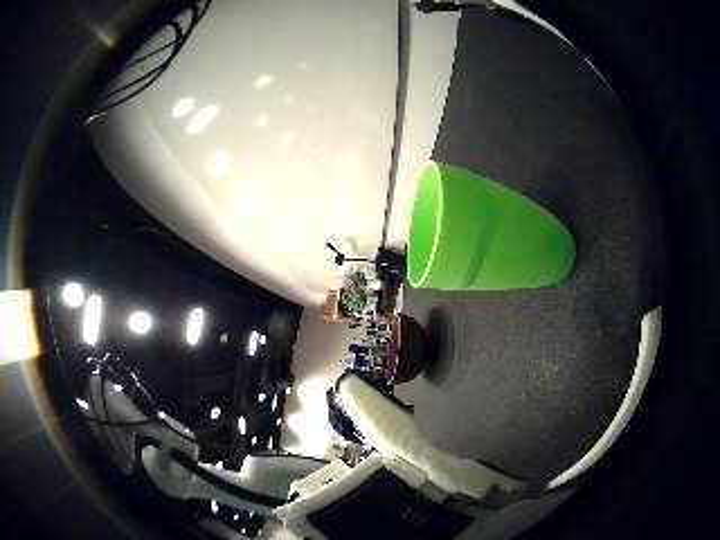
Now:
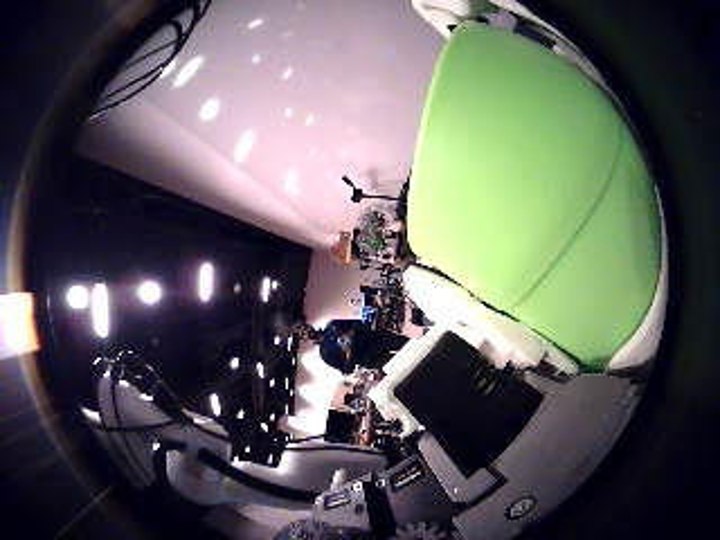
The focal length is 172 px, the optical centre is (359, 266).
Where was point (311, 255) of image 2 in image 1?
[301, 312]
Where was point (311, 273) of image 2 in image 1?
[300, 330]
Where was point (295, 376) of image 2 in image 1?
[280, 435]
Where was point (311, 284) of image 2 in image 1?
[300, 342]
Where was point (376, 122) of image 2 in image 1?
[350, 200]
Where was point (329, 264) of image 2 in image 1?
[317, 321]
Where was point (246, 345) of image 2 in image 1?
[228, 398]
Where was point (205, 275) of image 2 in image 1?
[195, 318]
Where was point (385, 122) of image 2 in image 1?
[356, 199]
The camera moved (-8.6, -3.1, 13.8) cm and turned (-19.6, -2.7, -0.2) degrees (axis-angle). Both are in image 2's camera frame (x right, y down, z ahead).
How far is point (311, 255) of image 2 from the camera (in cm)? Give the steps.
In image 1: (301, 312)
Lens distortion: small
Corrected for the turn = (301, 312) rotated by (19.6, 2.7, 0.2) degrees = (312, 252)
Shift in y = 252 - 255 = -3 px, too small to triangulate
Estimated depth ≈ 702.4 cm
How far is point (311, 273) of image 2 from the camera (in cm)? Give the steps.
In image 1: (300, 330)
Lens distortion: small
Corrected for the turn = (300, 330) rotated by (19.6, 2.7, 0.2) degrees = (312, 268)
Shift in y = 268 - 273 = -5 px, too small to triangulate
Estimated depth ≈ 689.1 cm
